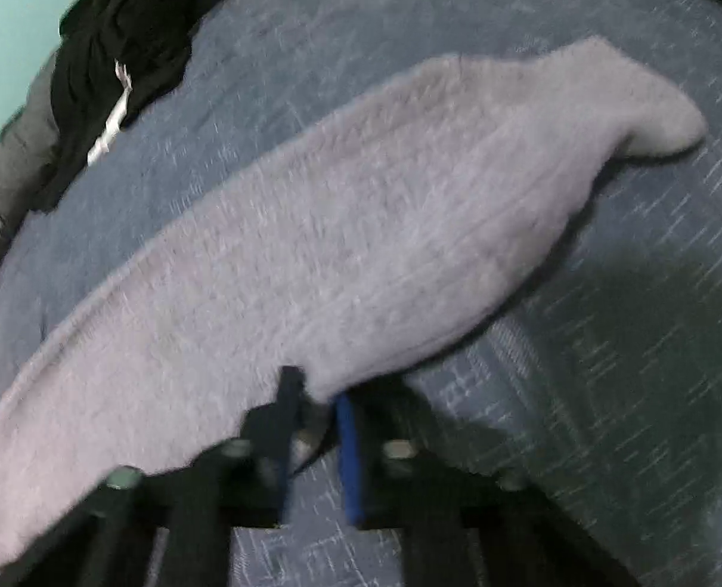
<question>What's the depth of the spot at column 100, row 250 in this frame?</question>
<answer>25.7 centimetres</answer>
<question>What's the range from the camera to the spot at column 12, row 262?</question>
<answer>47.6 centimetres</answer>
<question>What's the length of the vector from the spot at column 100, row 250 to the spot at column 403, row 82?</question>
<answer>27.7 centimetres</answer>
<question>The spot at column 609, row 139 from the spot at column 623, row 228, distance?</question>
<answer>3.3 centimetres</answer>
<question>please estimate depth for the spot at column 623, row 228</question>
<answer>9.3 centimetres</answer>
